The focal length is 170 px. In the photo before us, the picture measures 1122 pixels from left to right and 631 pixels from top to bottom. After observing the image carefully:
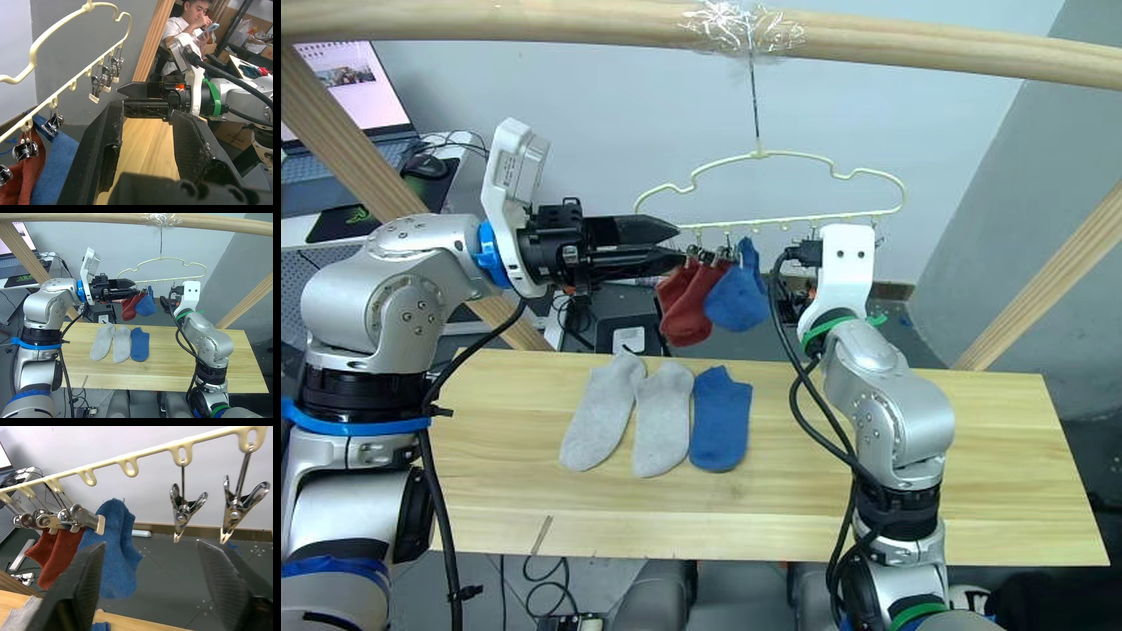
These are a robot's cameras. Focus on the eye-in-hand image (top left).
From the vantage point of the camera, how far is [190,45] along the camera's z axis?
20.2cm

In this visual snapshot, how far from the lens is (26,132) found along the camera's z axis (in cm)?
14.3

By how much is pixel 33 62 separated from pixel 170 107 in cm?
14.9

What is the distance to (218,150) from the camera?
65mm

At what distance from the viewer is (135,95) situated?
0.846ft

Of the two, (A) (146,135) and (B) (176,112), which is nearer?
(B) (176,112)

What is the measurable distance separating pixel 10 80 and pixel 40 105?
0.116ft

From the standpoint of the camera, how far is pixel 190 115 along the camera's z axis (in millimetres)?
89

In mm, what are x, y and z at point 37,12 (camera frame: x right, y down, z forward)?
(-481, -440, 811)

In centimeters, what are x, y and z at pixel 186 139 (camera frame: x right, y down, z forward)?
(2.4, 1.7, 7.9)

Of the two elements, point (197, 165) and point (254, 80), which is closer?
point (197, 165)

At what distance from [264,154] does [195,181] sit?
0.888 feet

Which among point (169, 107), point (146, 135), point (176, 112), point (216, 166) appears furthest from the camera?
point (146, 135)

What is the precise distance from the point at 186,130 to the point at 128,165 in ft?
1.09

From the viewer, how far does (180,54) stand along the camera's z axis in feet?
0.68

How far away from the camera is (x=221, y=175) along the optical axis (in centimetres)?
6.3

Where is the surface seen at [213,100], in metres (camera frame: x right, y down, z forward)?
(0.101, -0.004, 0.221)

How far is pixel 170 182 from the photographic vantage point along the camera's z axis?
46 mm

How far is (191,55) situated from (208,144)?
0.499 ft

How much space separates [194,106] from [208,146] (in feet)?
0.52

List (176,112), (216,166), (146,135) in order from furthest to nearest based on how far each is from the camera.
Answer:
(146,135), (176,112), (216,166)

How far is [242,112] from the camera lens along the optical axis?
0.756 ft

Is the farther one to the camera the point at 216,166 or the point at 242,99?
the point at 242,99
